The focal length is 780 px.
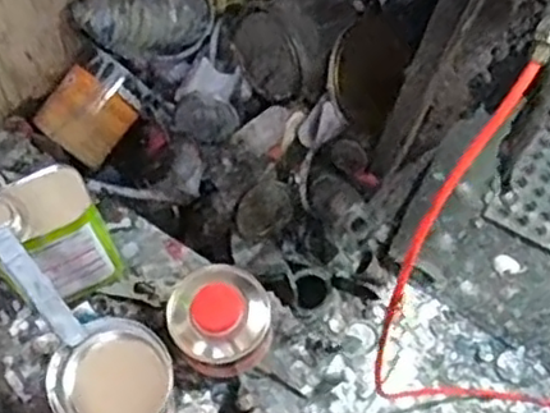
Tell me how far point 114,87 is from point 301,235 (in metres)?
0.371

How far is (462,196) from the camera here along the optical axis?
1.525 m

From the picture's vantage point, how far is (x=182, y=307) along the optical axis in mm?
794

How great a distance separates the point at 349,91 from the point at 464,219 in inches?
18.72

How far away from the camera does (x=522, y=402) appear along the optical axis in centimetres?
139.1

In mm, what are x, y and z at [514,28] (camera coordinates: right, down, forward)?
(226, -168, 772)

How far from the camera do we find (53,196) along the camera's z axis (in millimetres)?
686

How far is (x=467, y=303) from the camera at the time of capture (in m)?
1.460

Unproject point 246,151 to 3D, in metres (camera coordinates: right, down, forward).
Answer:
(-0.040, -0.076, 1.086)

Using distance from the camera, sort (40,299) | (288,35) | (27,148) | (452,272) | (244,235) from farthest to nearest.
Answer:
(452,272)
(244,235)
(288,35)
(27,148)
(40,299)

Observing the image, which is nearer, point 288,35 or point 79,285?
point 79,285

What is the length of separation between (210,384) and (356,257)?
660mm

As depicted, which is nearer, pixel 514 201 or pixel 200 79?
pixel 200 79

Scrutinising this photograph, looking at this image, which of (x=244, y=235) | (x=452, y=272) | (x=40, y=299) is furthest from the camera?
(x=452, y=272)

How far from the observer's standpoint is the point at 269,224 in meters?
1.147

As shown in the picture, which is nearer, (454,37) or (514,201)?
(454,37)

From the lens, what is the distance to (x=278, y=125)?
1115 mm

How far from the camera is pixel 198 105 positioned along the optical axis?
1088 millimetres

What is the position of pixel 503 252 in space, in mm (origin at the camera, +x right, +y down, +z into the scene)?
(424, 87, 1500)

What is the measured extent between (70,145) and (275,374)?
42.3 centimetres

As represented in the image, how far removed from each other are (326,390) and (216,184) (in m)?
0.452

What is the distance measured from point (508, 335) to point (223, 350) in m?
0.803

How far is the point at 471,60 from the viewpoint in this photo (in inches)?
32.81
